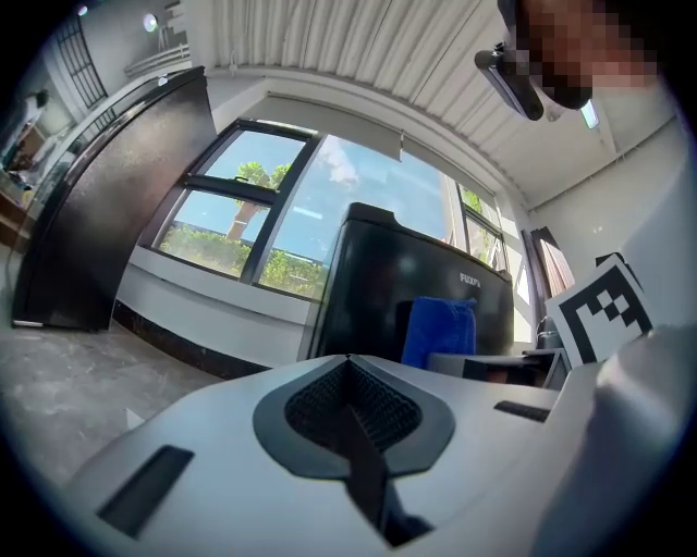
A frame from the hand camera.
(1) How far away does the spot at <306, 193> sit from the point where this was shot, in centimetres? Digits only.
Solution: 118.2
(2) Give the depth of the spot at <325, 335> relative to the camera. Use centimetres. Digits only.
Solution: 16.7
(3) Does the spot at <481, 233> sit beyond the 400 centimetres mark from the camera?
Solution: No.
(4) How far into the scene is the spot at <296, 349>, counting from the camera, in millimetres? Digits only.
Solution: 610
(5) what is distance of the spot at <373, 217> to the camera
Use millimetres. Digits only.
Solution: 214
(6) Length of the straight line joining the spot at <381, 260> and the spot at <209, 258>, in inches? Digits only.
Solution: 46.9
